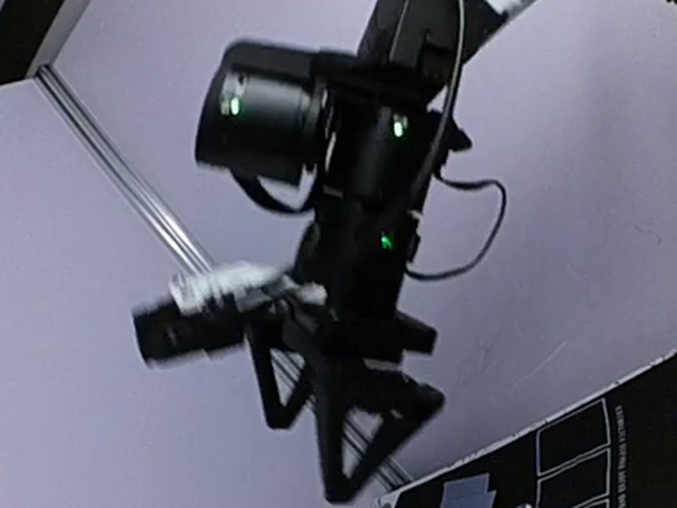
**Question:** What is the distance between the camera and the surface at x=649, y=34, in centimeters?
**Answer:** 60.7 centimeters

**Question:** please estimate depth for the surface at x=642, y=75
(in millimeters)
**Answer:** 627 millimeters

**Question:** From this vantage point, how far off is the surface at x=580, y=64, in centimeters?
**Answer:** 65.4 centimeters

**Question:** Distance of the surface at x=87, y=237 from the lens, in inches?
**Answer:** 34.8 inches

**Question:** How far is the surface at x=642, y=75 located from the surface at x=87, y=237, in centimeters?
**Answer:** 80.0 centimeters

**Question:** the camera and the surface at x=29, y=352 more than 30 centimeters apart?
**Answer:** yes

